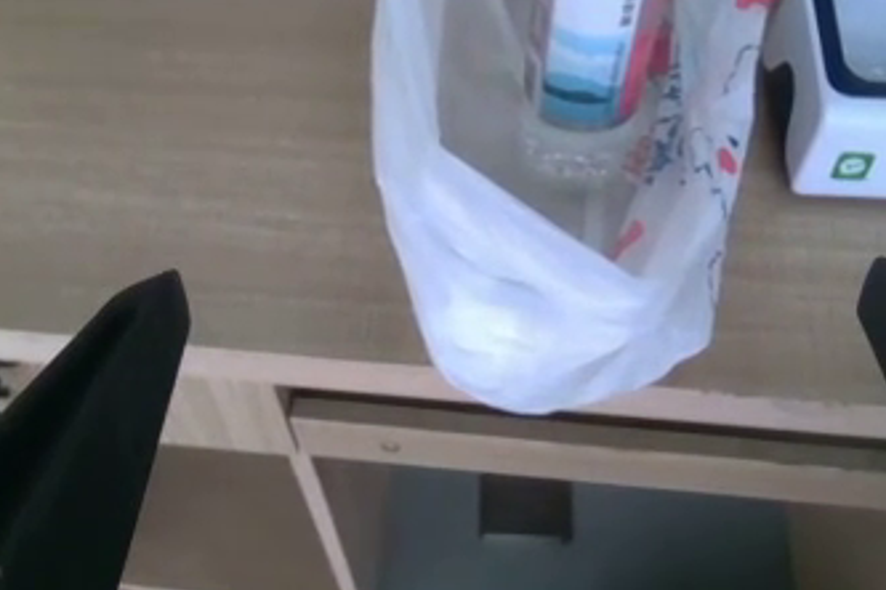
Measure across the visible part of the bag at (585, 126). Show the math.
True size ≈ 14.2 cm
Opposite edges: (371, 126), (751, 126)
Size in the image = 751 - 371 = 380 px
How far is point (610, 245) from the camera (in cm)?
40.2
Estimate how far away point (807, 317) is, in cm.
39.4
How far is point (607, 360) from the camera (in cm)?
31.5
